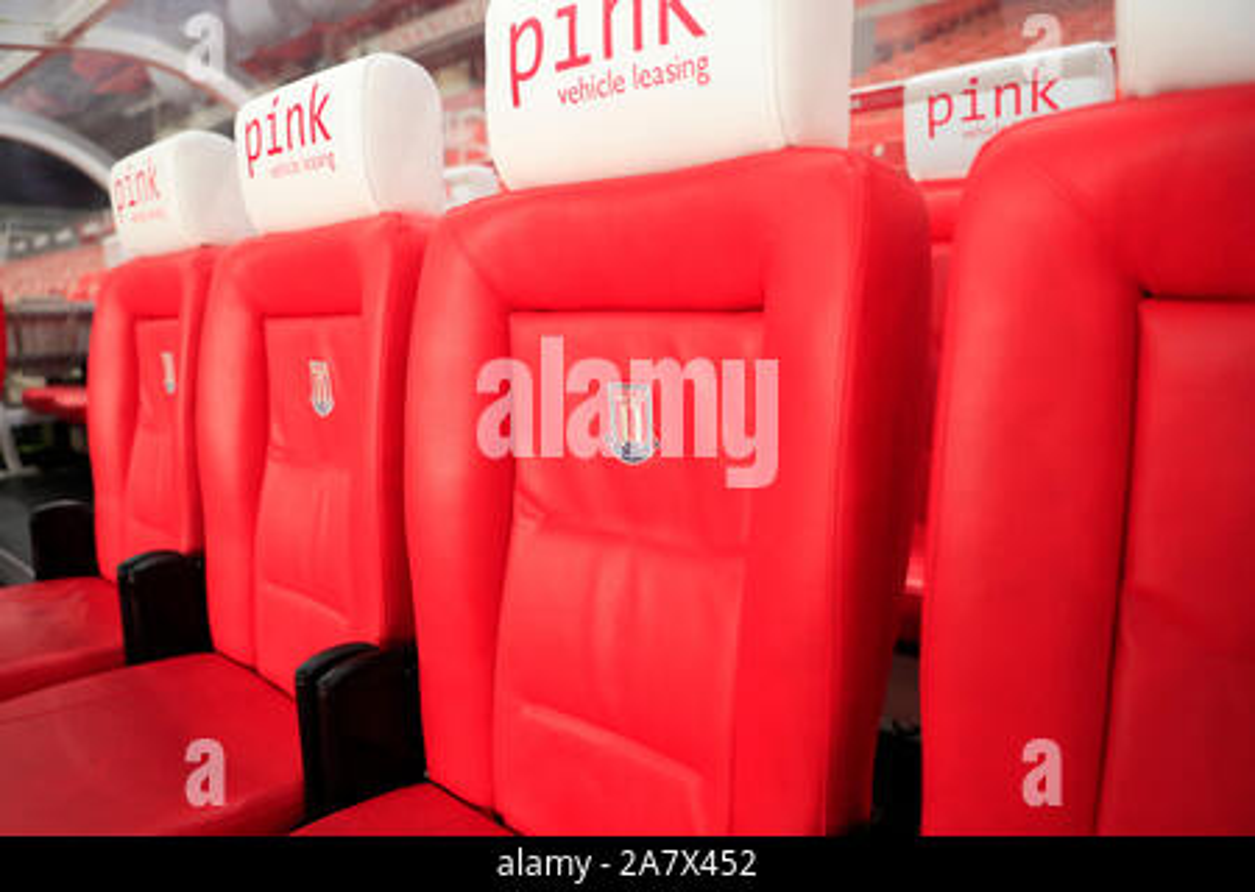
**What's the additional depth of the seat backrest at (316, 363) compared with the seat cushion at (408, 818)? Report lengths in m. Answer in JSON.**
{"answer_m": 0.25}

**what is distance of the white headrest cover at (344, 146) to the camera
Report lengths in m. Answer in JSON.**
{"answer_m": 1.40}

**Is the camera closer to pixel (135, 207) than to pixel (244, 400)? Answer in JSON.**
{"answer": false}

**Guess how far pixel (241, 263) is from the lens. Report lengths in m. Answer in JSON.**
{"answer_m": 1.57}

